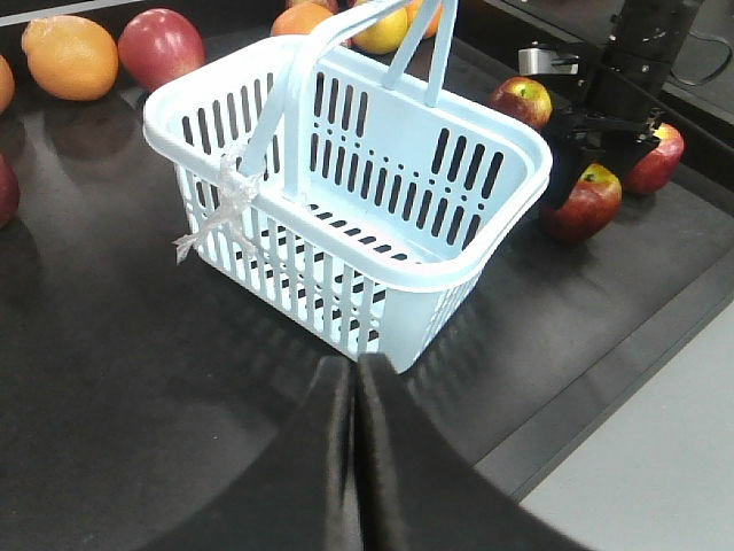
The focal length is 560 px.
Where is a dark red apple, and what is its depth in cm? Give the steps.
Location: (158, 45)
Opposite edges: (123, 64), (194, 28)
Span in the image = sqrt((194 - 123)^2 + (64 - 28)^2) = 80 px
Actual span ≈ 9.0 cm
Depth = focal length * actual span / span in the image = 560 * 9.0 / 80 = 63.0 cm
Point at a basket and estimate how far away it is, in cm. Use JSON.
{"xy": [379, 184], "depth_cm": 54.7}
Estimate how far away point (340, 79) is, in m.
0.496
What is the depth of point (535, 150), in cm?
41.3
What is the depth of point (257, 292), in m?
0.467
